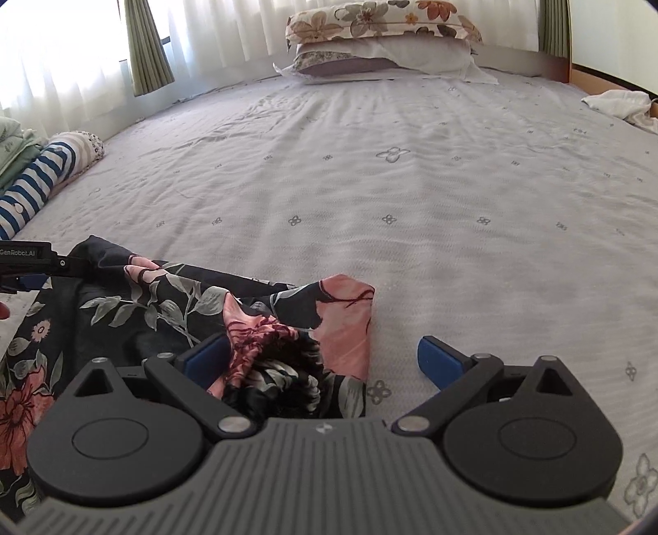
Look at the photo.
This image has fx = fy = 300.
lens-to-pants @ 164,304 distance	17 cm
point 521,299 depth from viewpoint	17 cm
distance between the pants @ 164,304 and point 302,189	20 cm
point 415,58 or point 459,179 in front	point 459,179
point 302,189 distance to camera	32 cm
